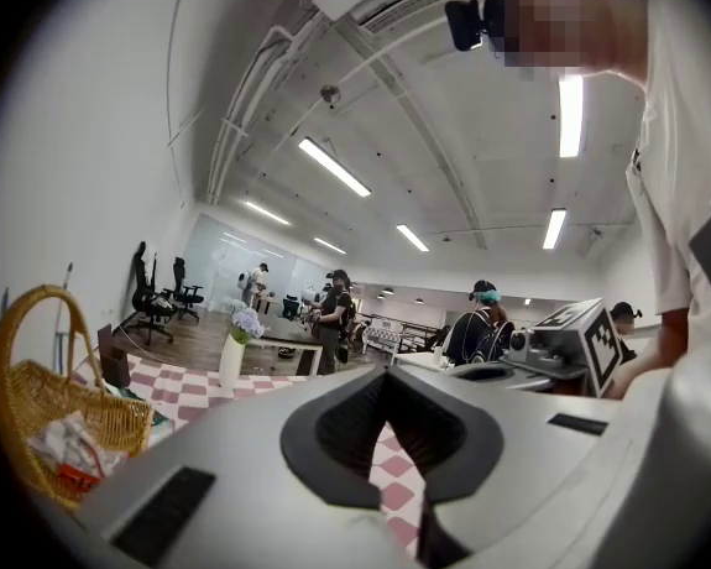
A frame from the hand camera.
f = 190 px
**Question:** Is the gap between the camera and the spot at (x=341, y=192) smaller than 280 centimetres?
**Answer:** No

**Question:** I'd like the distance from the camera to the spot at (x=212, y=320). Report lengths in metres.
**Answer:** Roughly 3.431 metres

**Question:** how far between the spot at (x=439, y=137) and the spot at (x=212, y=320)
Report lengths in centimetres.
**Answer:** Roughly 504.2 centimetres

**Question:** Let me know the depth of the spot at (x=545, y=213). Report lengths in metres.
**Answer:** Roughly 2.137 metres

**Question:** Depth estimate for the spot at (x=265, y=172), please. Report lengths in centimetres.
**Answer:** Roughly 381.7 centimetres

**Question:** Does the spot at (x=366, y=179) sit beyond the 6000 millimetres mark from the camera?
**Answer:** No

